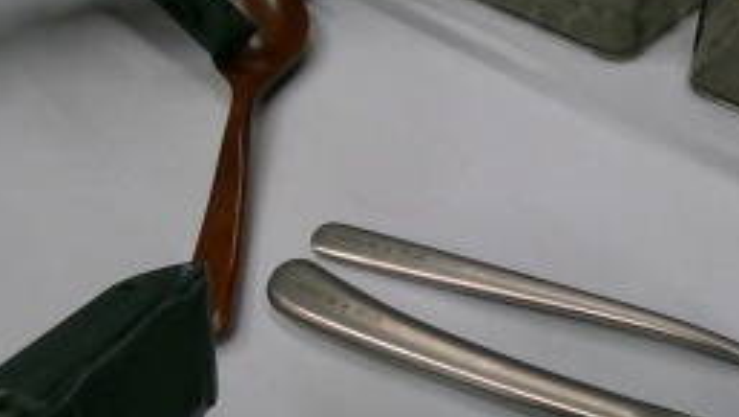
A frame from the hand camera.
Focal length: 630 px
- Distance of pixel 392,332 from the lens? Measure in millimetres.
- ~165 mm
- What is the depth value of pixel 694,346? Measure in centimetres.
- ~14.2 cm
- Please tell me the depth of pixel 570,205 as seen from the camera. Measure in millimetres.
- ~183 mm
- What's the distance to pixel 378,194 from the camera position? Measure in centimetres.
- ~20.5 cm
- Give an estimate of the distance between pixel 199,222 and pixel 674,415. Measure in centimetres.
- ~15.4 cm
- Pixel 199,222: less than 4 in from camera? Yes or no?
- No
